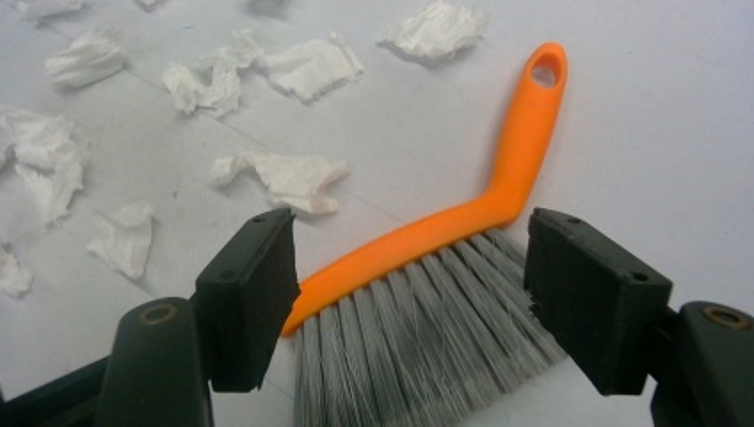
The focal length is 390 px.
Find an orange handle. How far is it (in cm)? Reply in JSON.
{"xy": [493, 209], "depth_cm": 17.2}
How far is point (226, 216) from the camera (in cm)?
19.4
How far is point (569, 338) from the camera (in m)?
0.081
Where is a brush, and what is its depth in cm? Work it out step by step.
Position in the image: (422, 340)
Edges: (416, 223), (554, 361)
Apparent size = √((554 − 416)² + (361 − 223)²) = 195 px
Real size ≈ 7.9 cm
Depth = focal length × real size / apparent size = 390 × 7.9 / 195 = 15.8 cm
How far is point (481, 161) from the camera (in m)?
0.201
